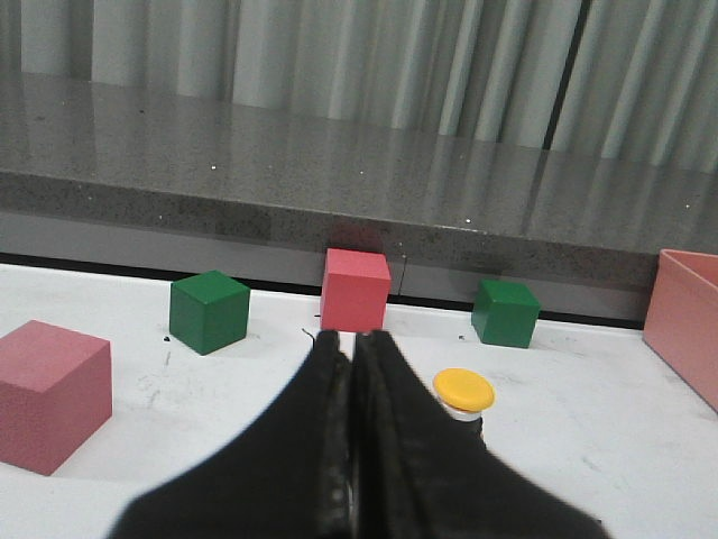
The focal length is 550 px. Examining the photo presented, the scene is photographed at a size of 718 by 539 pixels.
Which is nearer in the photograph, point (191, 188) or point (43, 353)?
point (43, 353)

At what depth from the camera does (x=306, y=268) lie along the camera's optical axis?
23.08 inches

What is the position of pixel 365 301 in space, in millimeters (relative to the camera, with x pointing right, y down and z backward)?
(5, 54, -519)

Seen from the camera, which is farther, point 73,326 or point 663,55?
point 663,55

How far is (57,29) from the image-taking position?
1.061 meters

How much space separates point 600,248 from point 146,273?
0.481 m

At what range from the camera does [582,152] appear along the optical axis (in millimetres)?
1247

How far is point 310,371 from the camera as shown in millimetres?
101

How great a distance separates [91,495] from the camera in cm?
31.1

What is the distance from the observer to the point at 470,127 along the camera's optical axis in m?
1.220

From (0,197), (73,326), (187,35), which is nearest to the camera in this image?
(73,326)

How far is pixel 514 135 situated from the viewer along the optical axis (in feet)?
4.025

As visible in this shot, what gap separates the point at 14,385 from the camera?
305mm

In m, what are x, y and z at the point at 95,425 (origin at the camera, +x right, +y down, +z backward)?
(-0.170, 0.116, -0.357)

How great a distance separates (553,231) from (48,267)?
536 millimetres

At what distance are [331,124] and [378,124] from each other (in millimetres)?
153

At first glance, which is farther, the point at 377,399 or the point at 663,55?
the point at 663,55

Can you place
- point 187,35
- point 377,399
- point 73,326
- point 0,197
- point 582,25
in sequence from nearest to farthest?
point 377,399 → point 73,326 → point 0,197 → point 187,35 → point 582,25

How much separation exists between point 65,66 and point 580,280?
1.029 m

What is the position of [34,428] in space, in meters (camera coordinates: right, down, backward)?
(-0.183, 0.103, -0.312)

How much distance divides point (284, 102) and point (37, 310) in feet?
2.536

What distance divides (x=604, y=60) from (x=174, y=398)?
44.18 inches

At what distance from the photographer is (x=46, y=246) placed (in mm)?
562
